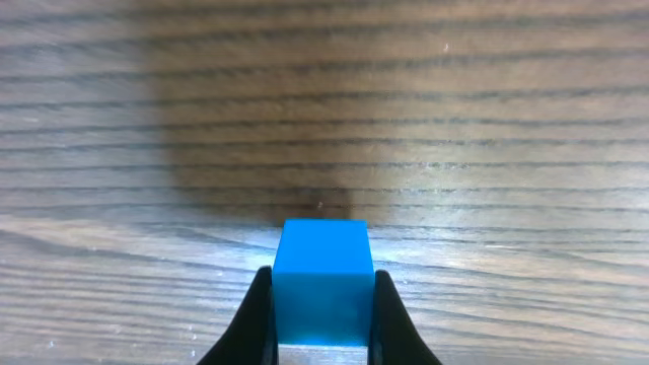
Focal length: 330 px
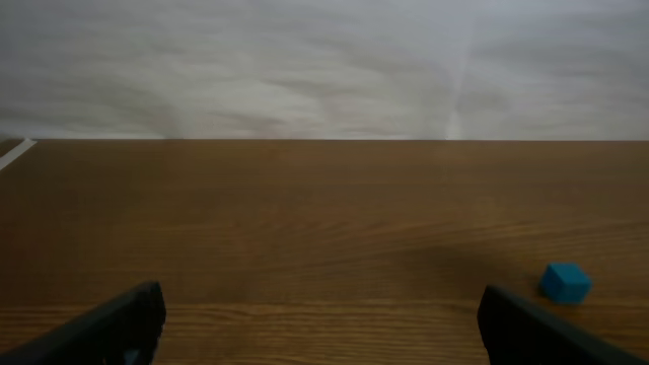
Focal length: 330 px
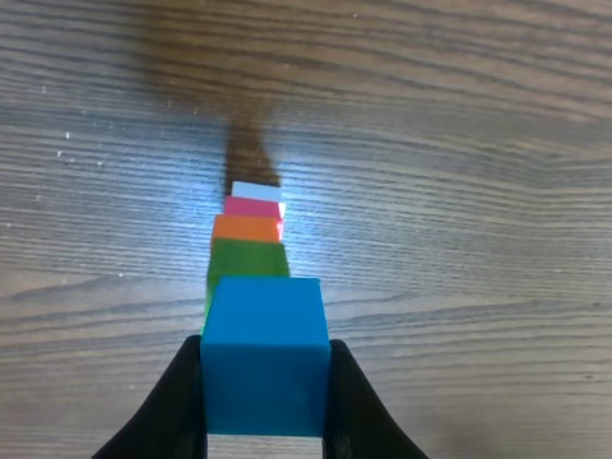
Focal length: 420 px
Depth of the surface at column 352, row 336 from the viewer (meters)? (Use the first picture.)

0.067 m

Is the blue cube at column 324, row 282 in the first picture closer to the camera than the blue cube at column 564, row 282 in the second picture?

yes

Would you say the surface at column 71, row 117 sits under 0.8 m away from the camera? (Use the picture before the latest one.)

yes

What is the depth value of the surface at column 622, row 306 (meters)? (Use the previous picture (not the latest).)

0.307 m

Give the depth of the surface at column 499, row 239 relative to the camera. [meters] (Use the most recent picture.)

0.257 m

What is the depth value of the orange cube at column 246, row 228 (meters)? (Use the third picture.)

0.159 m

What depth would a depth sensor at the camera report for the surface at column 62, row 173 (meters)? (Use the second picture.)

0.510 m

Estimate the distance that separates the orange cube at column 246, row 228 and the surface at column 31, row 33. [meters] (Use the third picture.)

0.139 m

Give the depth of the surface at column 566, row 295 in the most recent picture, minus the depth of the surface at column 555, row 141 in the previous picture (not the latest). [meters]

-0.364 m

